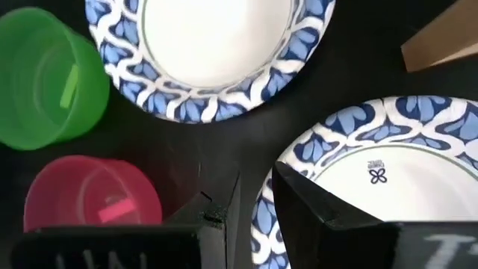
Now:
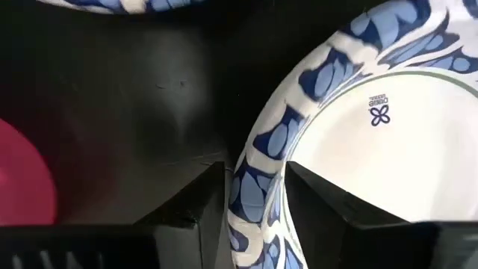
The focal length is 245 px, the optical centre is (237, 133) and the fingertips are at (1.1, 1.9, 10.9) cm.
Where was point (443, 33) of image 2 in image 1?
[394, 125]
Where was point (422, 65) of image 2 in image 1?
[403, 141]
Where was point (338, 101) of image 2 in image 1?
[339, 163]
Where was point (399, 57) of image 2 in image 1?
[375, 137]
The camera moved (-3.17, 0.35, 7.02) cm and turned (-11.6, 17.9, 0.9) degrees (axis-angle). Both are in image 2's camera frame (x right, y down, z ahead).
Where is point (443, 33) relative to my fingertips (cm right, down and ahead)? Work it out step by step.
In image 1: (394, 125)
Lens distortion: small
Corrected for the turn = (394, 125) rotated by (11.6, -17.9, -0.9) degrees = (303, 77)
Parallax in x = 303 − 443 = -140 px
Pixels from centre = 303 − 237 = 66 px
Depth = (focal length × move right − pixels from centre × move ahead) / parallax = (245 × (-3.17) − 66 × 7.02) / (-140) = (-776.65 − 463.32) / (-140) = -1239.97 / (-140) = 8.9 cm
Right of the camera ≈ 7.6 cm
Down from the camera ≈ -3.7 cm
Offset = (right, down, depth) − fingertips = (7.6, -3.7, 8.9) − (1.1, 1.9, 10.9) = (6.5, -5.6, -2.0) cm
Would closing now pinch that exact spot? no
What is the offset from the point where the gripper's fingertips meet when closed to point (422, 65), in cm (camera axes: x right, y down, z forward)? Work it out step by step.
In image 1: (403, 141)
Lens distortion: small
Corrected for the turn = (403, 141) rotated by (11.6, -17.9, -0.9) degrees = (309, 91)
Parallax in x = 309 − 422 = -113 px
Pixels from centre = 309 − 237 = 72 px
Depth = (focal length × move right − pixels from centre × move ahead) / parallax = (245 × (-3.17) − 72 × 7.02) / (-113) = (-776.65 − 505.44) / (-113) = -1282.09 / (-113) = 11.3 cm
Right of the camera ≈ 8.7 cm
Down from the camera ≈ -3.2 cm
Offset = (right, down, depth) − fingertips = (8.7, -3.2, 11.3) − (1.1, 1.9, 10.9) = (7.6, -5.1, 0.4) cm
Would closing now pinch that exact spot? no
